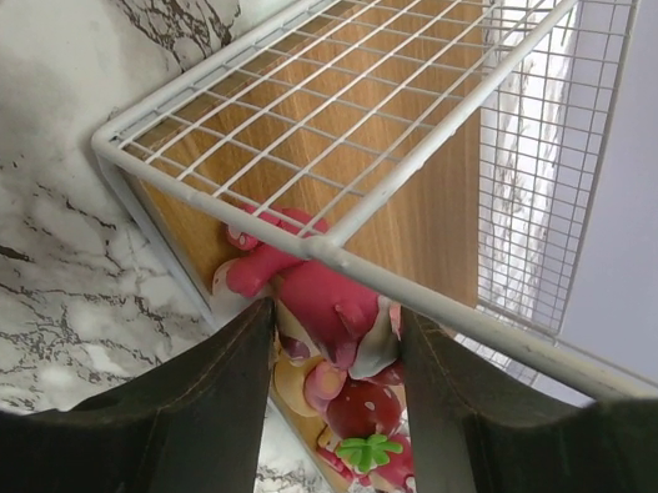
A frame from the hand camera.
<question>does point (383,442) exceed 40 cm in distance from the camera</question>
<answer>No</answer>
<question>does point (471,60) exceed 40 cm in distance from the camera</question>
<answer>No</answer>
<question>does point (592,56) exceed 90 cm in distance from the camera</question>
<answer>No</answer>
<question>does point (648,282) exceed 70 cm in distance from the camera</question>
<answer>No</answer>
